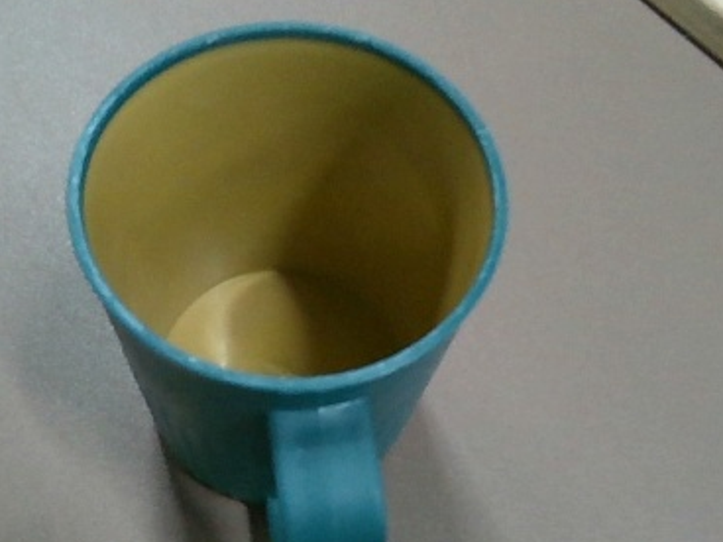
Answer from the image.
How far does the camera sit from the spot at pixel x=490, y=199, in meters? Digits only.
0.148

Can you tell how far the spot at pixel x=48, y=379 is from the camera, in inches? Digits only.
8.5

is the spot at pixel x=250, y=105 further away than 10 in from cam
No

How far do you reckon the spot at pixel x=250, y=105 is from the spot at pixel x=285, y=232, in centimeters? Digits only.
5.5

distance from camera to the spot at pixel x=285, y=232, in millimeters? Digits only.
225

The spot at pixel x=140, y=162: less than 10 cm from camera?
No

